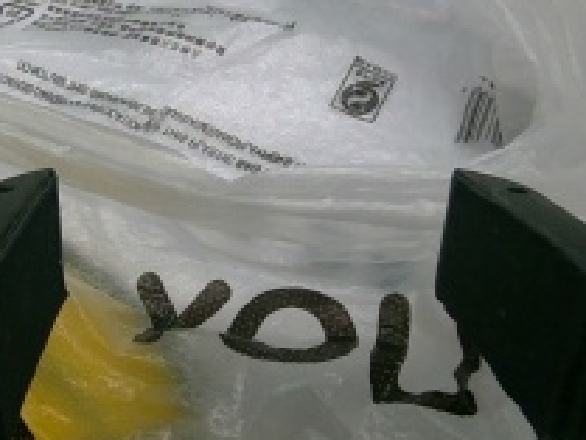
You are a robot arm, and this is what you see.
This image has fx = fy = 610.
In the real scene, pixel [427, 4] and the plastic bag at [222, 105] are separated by 8 centimetres, point to point.
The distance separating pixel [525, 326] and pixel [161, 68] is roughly 15 centimetres.
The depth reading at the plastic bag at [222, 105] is 19 centimetres.
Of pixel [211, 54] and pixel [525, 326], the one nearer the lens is pixel [525, 326].
